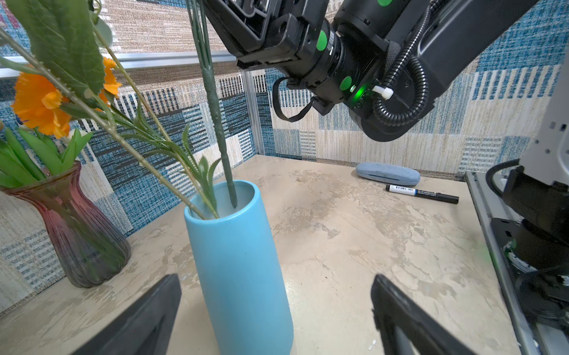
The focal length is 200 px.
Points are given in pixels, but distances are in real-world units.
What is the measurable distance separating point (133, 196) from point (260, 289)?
52.7cm

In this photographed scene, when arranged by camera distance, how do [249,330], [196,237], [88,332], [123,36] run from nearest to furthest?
1. [196,237]
2. [249,330]
3. [88,332]
4. [123,36]

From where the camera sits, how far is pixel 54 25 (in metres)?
0.10

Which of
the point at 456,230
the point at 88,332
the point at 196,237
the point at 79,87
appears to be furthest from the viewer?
the point at 456,230

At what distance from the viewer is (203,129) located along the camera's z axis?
0.71 meters

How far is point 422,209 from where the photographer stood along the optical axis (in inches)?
17.86

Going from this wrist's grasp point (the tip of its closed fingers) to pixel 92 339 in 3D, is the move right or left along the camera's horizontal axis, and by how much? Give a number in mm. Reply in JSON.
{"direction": "left", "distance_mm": 52}

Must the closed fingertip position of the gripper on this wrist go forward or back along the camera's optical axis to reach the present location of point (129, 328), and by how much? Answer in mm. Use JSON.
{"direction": "back", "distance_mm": 32}

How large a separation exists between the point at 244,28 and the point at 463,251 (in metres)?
0.47

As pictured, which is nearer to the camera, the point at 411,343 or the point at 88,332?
the point at 411,343

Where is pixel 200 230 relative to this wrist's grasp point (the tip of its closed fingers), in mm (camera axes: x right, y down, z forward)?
(-58, -7, 66)

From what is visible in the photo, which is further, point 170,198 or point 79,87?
point 170,198

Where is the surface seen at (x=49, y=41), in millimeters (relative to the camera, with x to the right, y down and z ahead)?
(-121, -66, 107)

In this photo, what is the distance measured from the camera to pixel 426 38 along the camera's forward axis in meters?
0.20

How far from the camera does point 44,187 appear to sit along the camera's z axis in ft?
1.03

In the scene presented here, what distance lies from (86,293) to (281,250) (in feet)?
1.26

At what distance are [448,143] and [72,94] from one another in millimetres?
753

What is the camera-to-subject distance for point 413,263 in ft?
1.12

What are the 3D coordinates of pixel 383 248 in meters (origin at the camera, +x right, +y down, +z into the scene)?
(0.208, 0.138, 0.378)

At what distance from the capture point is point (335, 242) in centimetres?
40.7

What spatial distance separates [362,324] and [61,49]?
1.290ft

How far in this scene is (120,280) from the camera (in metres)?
0.40

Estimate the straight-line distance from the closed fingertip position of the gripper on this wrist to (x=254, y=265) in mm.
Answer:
91

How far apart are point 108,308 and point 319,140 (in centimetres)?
71.9

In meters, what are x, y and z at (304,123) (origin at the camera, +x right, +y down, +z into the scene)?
(0.121, -0.176, 0.785)

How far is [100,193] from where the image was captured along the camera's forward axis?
495mm

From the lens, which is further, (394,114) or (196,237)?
(394,114)
